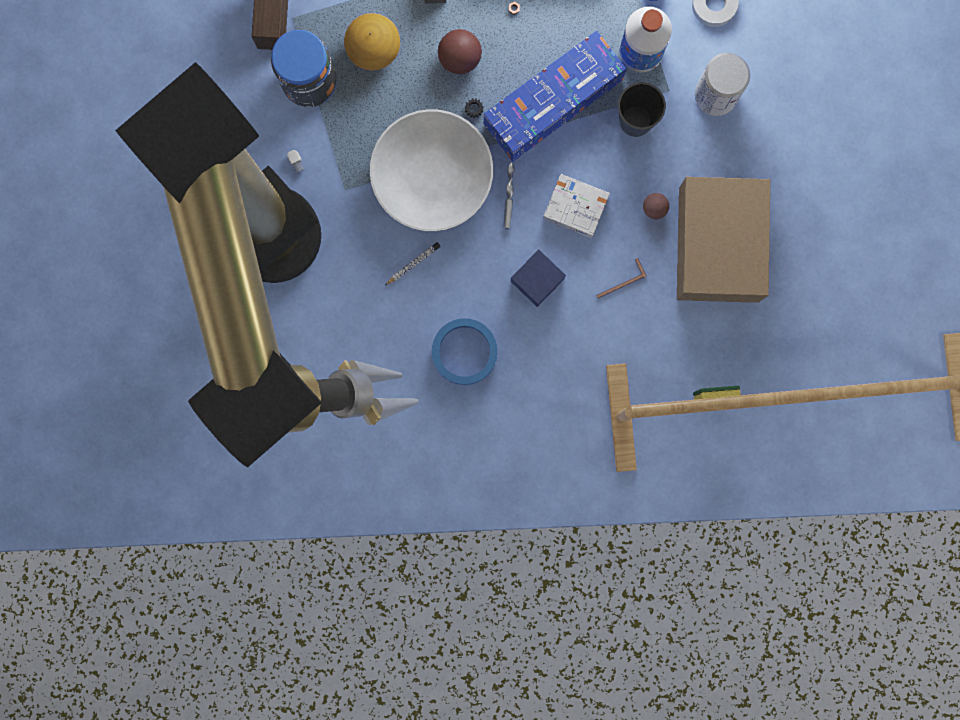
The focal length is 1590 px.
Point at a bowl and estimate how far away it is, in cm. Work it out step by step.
Pixel: (431, 170)
Edges: (370, 170), (492, 170)
Apparent span = 492 − 370 = 122 px
Physical span ≈ 18.2 cm
Distance = focal length × physical span ÷ apparent span = 1590 × 18.2 ÷ 122 = 237.2 cm
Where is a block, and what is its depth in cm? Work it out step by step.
Pixel: (537, 278)
Edges: (523, 293), (552, 262)
Apparent span = √((552 − 523)² + (293 − 262)²) = 42 px
Physical span ≈ 6.4 cm
Distance = focal length × physical span ÷ apparent span = 1590 × 6.4 ÷ 42 = 242.3 cm
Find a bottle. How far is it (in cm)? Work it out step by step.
Pixel: (645, 39)
Edges: (624, 32), (666, 46)
Apparent span = √((666 − 624)² + (46 − 32)²) = 44 px
Physical span ≈ 6.4 cm
Distance = focal length × physical span ÷ apparent span = 1590 × 6.4 ÷ 44 = 231.3 cm
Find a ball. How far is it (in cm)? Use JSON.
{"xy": [656, 206], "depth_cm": 236.9}
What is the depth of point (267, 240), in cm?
222.0
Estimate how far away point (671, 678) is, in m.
3.215
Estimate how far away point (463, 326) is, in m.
2.381
